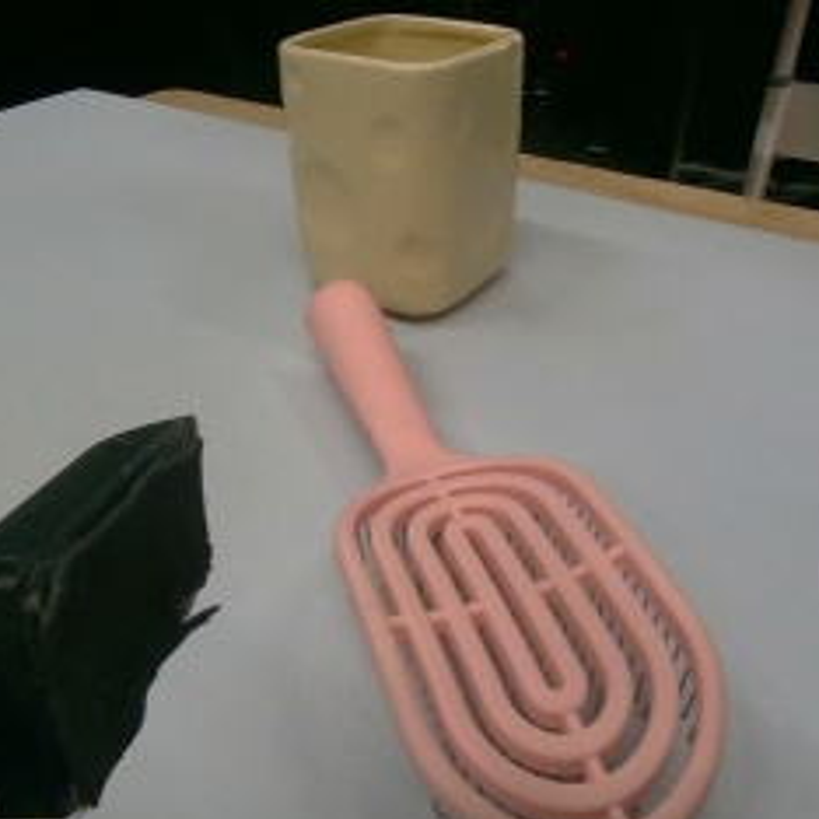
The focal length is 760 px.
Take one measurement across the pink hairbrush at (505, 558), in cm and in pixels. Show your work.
Actual span ~ 7.1 cm
Opposite edges: (357, 614), (619, 516)
Span in pixels = sqrt((619 - 357)**2 + (614 - 516)**2) = 280 px
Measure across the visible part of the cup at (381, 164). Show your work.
Actual span ~ 9.8 cm
Opposite edges: (292, 164), (516, 164)
Span in pixels = 516 - 292 = 224 px
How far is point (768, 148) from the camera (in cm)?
156.3
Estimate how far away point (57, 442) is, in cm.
28.1
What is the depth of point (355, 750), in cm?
18.6
